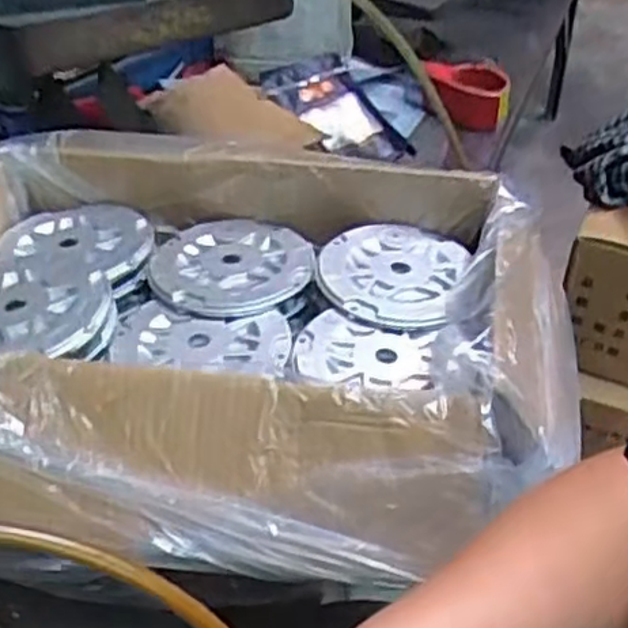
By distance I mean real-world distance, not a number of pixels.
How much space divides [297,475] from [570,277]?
1.999 feet

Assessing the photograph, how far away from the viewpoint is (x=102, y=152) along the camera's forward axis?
77.8 centimetres

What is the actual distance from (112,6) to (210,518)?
45.3cm

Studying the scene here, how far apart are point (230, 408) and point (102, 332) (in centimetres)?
16.2

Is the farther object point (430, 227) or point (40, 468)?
point (430, 227)

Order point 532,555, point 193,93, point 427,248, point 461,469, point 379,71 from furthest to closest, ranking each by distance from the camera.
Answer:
point 379,71, point 193,93, point 427,248, point 461,469, point 532,555

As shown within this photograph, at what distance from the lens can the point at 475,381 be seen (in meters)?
0.54

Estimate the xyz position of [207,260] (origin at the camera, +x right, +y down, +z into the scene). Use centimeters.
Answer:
(-9.0, -4.5, 73.9)

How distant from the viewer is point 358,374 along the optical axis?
0.62 meters

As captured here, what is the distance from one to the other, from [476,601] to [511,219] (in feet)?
1.25

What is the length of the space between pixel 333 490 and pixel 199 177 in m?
0.34

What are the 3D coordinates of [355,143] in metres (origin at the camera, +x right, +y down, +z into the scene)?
(0.053, -0.211, 1.082)

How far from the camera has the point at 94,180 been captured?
30.96 inches

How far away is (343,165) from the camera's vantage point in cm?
75.4

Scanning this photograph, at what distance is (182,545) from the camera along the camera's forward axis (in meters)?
0.55

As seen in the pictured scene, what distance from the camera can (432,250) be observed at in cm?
71.9

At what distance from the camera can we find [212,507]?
550 mm

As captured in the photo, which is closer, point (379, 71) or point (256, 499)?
point (256, 499)

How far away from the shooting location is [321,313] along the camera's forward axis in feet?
2.19

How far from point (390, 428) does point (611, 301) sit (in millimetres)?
594

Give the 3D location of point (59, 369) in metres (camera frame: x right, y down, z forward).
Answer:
(-0.170, 0.038, 0.582)

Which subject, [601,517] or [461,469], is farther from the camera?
[461,469]

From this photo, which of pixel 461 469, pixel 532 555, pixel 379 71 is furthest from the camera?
pixel 379 71
